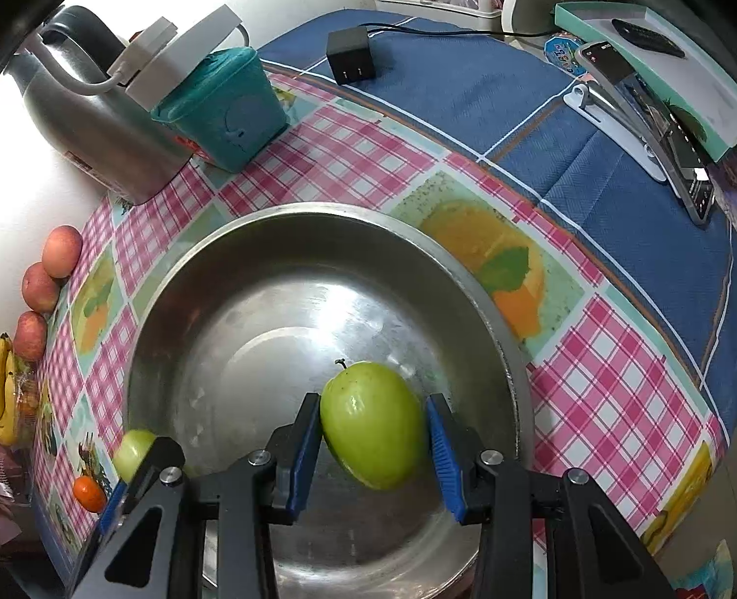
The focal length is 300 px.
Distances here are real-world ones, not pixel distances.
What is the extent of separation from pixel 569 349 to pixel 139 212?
383 mm

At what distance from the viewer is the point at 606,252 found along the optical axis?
137mm

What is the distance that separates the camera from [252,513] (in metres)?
0.052

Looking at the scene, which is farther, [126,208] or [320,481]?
[126,208]

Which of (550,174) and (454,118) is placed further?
(454,118)

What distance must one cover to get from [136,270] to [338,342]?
20.9 cm

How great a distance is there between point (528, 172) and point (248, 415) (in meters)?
0.229

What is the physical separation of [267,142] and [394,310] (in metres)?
0.184

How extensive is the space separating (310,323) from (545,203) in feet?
0.518

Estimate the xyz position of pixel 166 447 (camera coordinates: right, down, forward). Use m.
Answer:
(-0.094, 0.066, 0.103)

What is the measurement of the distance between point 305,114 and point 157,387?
241 millimetres

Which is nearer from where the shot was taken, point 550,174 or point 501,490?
point 501,490

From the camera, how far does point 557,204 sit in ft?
0.500

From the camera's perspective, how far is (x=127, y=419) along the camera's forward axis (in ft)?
0.452

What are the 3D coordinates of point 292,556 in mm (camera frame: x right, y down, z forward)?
(-46, 149, 123)

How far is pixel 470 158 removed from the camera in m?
0.173

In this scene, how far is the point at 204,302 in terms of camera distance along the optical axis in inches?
6.73

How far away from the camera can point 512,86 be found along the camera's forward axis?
18.9 centimetres

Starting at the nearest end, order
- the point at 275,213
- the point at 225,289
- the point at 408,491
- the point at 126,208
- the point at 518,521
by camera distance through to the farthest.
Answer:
the point at 518,521, the point at 408,491, the point at 275,213, the point at 225,289, the point at 126,208

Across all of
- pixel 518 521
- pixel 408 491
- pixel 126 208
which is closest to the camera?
pixel 518 521

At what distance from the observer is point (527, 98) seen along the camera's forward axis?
0.600 feet

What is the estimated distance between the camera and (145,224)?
0.230 m

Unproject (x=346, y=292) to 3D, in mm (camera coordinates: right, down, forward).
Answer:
(-12, -4, 161)
